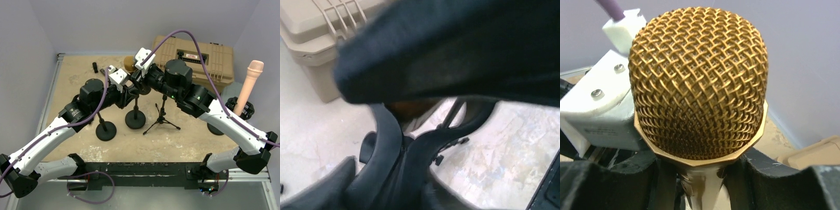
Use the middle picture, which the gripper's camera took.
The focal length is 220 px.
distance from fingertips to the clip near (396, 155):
47 millimetres
